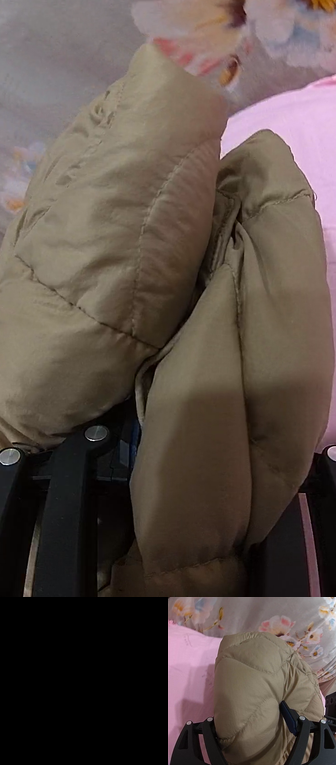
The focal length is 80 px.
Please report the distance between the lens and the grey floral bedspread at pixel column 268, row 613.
10.9 inches
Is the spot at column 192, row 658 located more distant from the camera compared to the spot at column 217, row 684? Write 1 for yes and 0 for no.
1
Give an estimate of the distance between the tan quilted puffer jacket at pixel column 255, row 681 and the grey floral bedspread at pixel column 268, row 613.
15.1 inches
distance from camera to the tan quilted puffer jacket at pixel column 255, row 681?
3.5 inches
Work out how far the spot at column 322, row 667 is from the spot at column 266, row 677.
36.6 inches
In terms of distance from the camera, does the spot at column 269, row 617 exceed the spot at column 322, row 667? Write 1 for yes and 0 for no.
0
